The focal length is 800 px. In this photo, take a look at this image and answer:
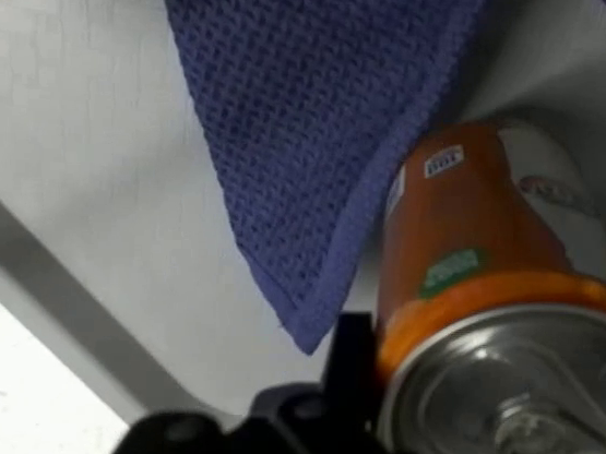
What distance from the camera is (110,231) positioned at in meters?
0.291

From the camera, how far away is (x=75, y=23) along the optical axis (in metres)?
0.259

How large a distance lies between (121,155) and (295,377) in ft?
0.349

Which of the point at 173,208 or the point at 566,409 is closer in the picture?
the point at 566,409

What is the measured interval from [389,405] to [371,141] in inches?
4.95

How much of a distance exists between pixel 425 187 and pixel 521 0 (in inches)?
3.39

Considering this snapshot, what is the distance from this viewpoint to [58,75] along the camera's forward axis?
0.267m

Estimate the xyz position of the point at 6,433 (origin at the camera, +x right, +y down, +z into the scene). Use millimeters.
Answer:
(-125, 88, 343)

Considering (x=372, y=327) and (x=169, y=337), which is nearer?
(x=372, y=327)

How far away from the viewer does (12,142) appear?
28.0cm

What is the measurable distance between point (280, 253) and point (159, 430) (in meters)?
0.156

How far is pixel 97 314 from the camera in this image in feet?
0.995

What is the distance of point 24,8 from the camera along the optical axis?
10.19 inches

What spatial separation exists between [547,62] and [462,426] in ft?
0.479

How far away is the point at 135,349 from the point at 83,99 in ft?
0.320

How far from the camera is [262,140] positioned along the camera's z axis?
0.844 ft

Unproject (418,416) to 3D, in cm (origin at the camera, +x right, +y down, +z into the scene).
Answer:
(2.1, 3.4, 13.9)

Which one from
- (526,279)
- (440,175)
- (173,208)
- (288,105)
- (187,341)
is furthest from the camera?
(187,341)

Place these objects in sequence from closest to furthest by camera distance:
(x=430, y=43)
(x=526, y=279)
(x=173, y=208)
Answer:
(x=526, y=279), (x=430, y=43), (x=173, y=208)

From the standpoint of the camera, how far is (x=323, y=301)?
0.272 meters

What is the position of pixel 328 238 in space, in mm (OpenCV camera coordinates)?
(9, 4, 266)

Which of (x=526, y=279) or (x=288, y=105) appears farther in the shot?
(x=288, y=105)

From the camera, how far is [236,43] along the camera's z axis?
24.3cm
